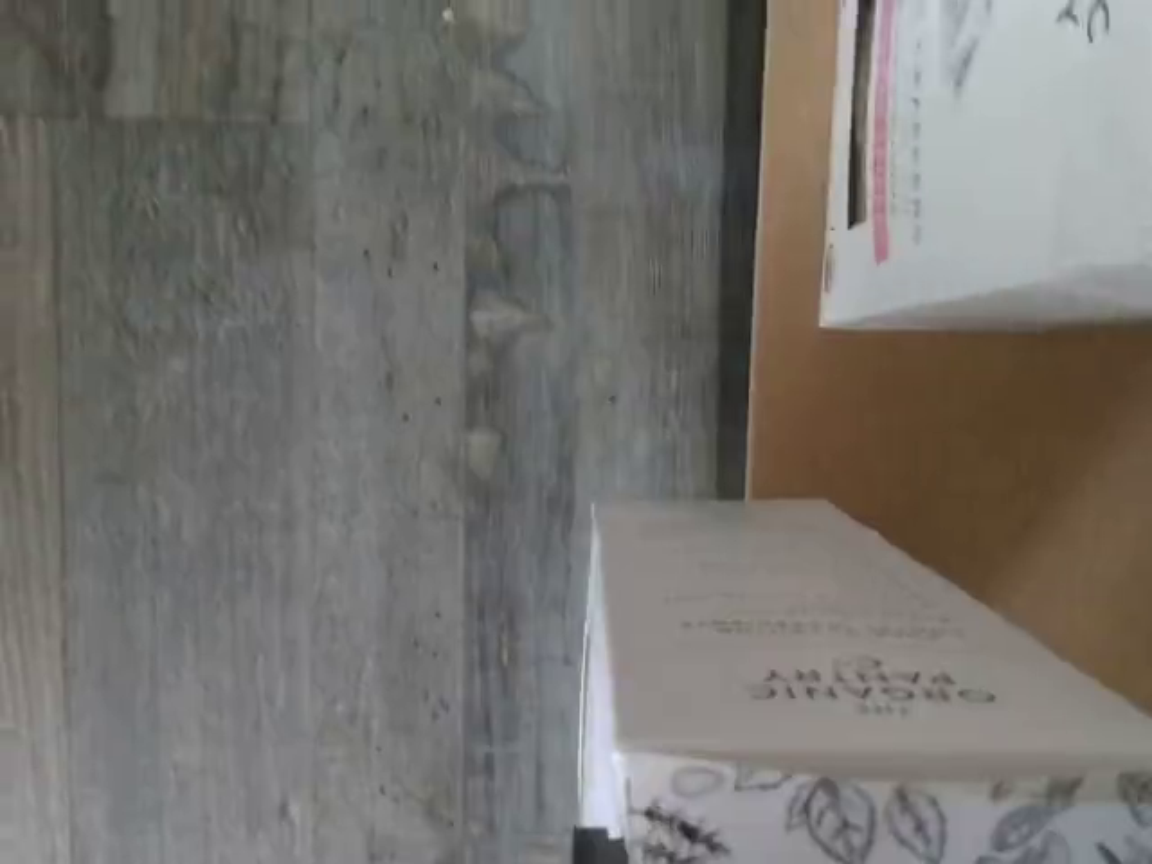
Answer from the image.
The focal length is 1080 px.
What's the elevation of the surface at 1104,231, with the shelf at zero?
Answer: Approximately 167 mm.
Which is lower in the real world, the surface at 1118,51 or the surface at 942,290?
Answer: The surface at 942,290.
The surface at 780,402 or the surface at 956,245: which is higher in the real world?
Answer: The surface at 956,245.
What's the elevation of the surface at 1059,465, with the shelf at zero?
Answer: Approximately 0 mm.
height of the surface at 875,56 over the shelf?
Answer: Approximately 56 mm.
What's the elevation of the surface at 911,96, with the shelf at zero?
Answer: Approximately 84 mm.
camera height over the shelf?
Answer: Approximately 339 mm.
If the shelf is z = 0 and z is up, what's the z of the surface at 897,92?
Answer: Approximately 75 mm.
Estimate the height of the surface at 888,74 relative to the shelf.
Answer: Approximately 67 mm.
